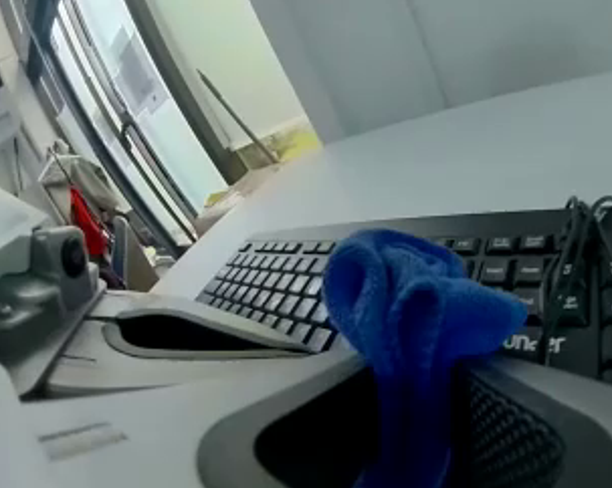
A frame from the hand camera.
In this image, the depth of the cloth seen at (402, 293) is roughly 9.2 cm.
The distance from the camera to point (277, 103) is 129.2 cm.
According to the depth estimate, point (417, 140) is 42.9 cm from the camera.
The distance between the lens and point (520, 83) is 45.9 cm.
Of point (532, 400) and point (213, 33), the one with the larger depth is point (213, 33).
